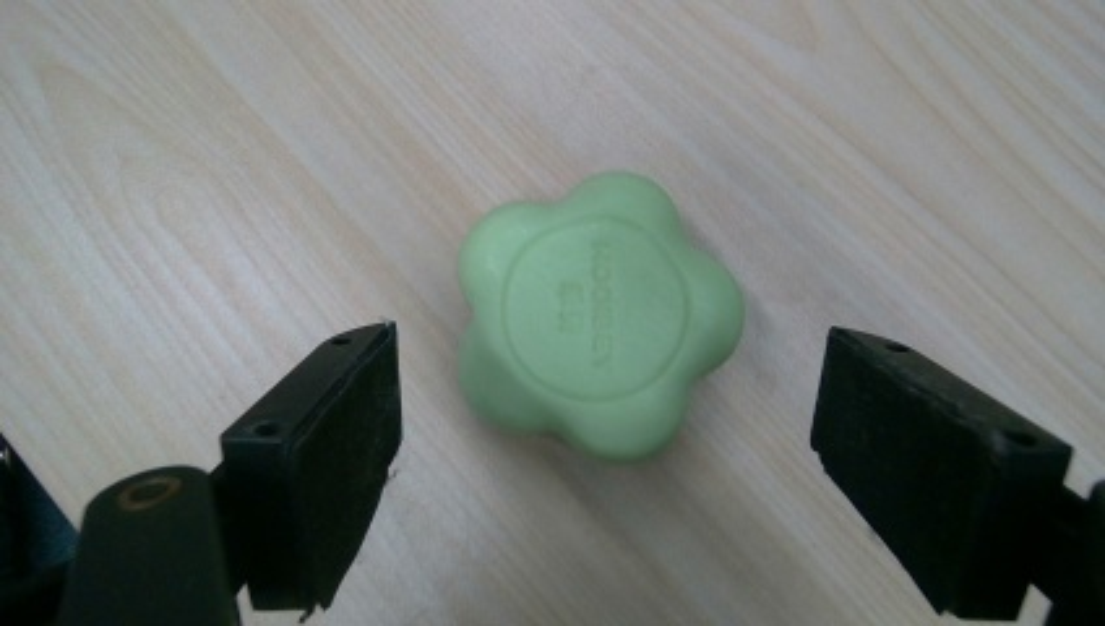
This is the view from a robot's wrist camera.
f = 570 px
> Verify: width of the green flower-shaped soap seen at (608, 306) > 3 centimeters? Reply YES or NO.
YES.
